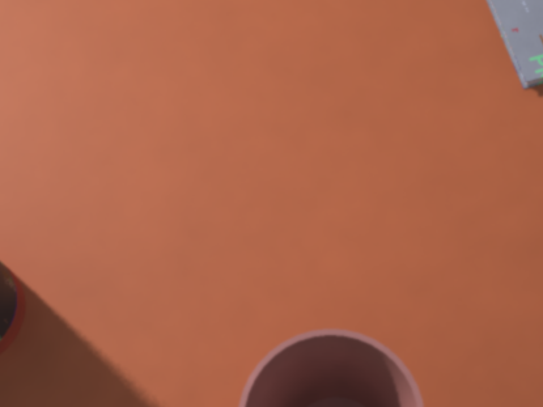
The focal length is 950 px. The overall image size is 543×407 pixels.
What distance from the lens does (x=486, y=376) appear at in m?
0.536

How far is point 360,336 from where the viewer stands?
1.478 ft

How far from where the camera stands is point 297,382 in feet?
1.630

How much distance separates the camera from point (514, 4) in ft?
2.012

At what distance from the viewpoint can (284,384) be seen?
486mm
